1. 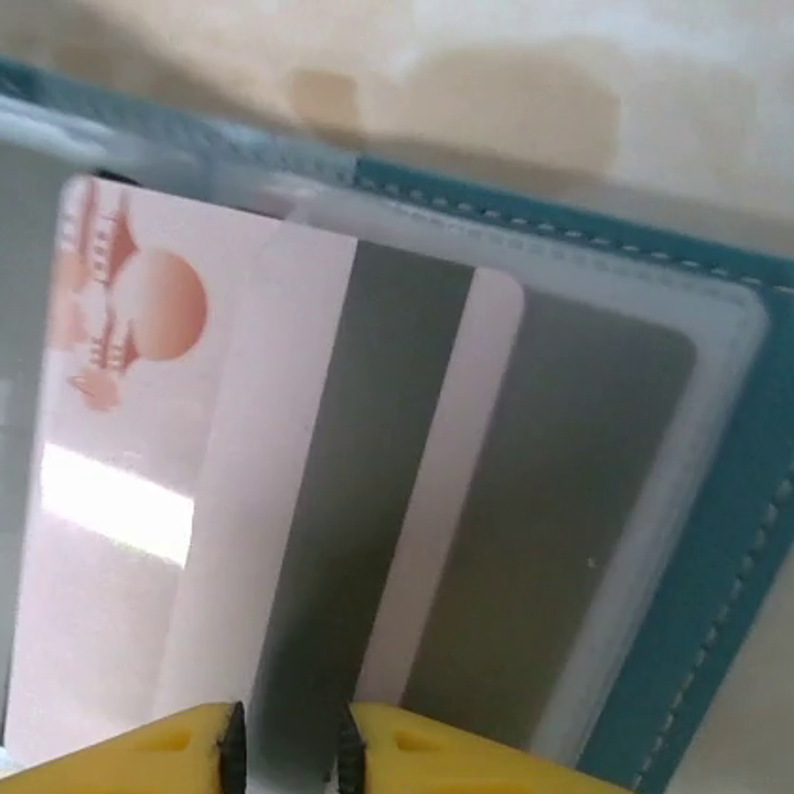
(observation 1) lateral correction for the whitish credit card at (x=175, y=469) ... 14 mm left
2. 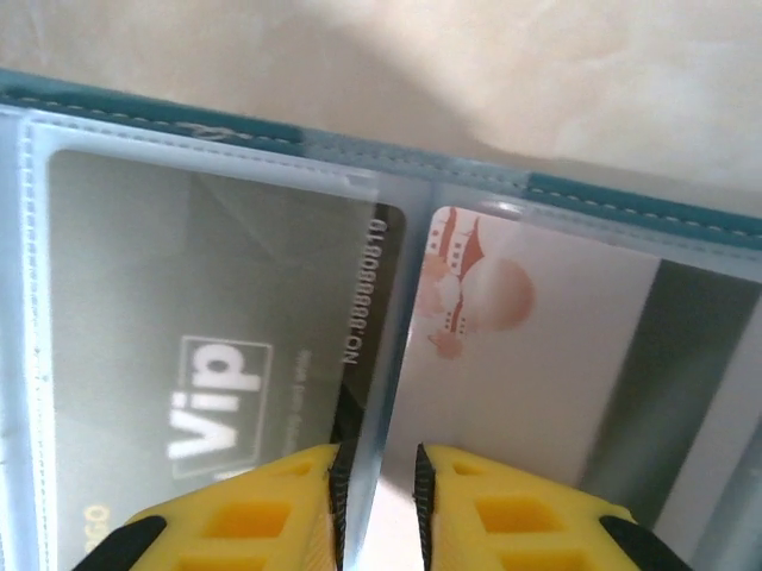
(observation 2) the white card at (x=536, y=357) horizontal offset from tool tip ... 26 mm right
